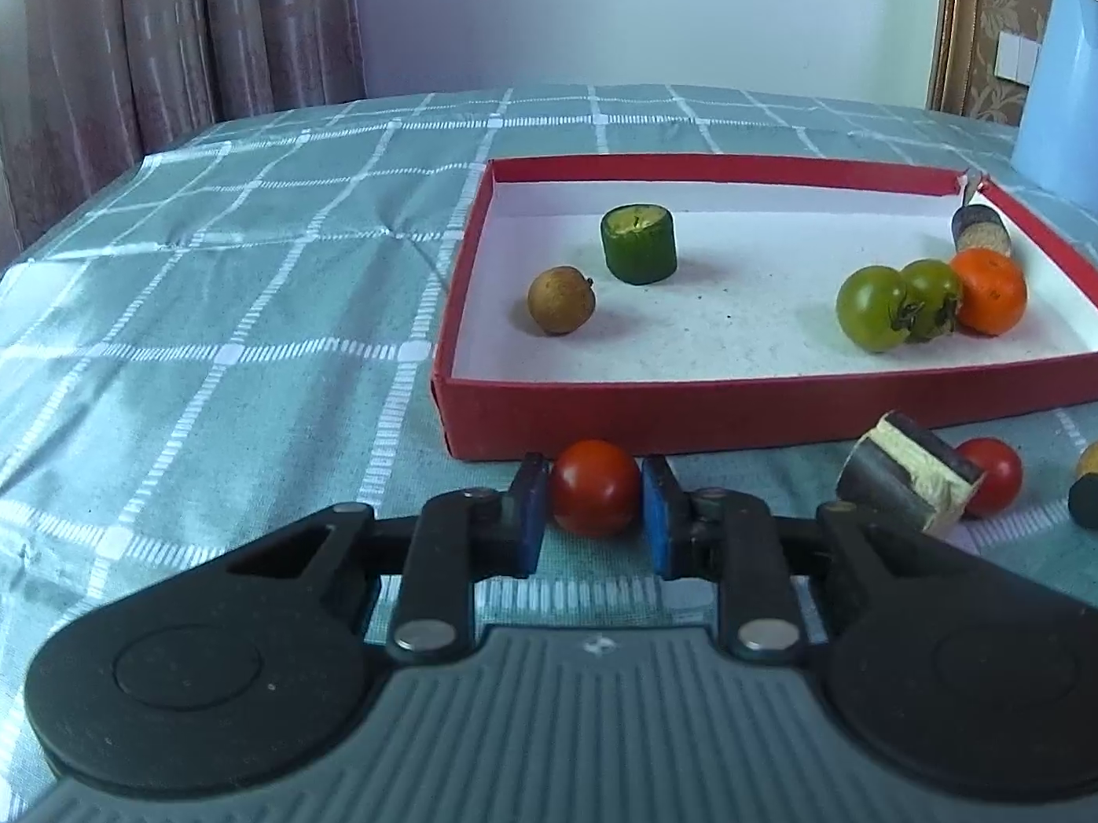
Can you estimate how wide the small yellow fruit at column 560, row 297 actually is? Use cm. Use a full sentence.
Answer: The breadth of the small yellow fruit at column 560, row 297 is about 2.6 cm.
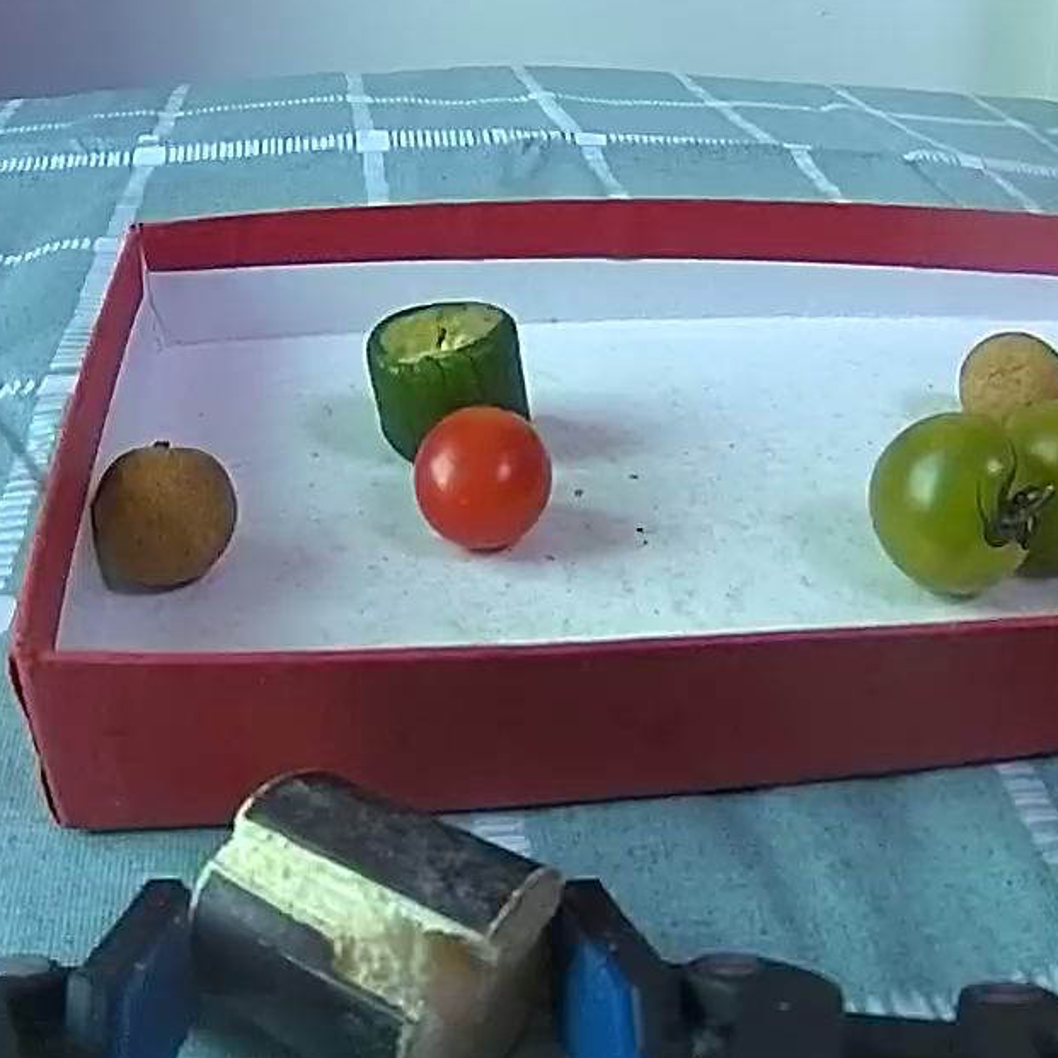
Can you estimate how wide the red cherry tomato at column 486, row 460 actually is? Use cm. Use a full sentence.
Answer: The breadth of the red cherry tomato at column 486, row 460 is about 2.5 cm.
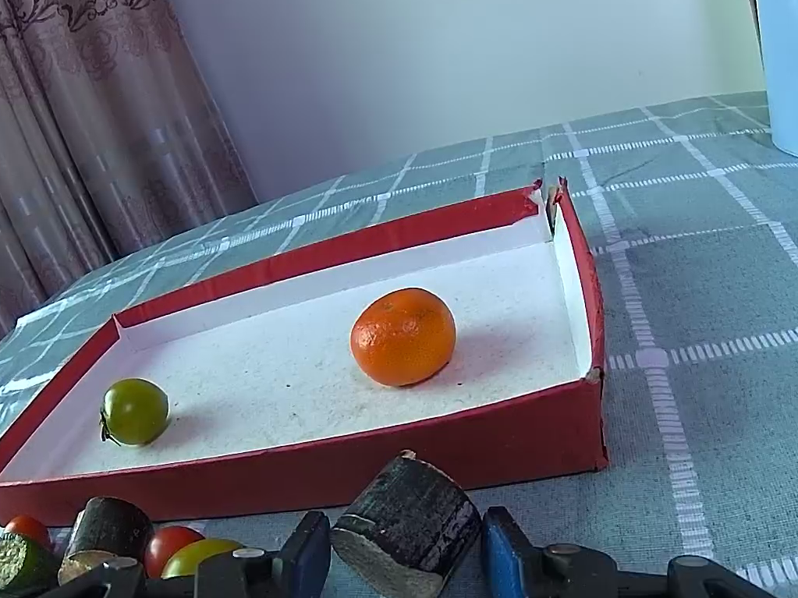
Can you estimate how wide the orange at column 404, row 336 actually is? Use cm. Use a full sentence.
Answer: The breadth of the orange at column 404, row 336 is about 4.4 cm.
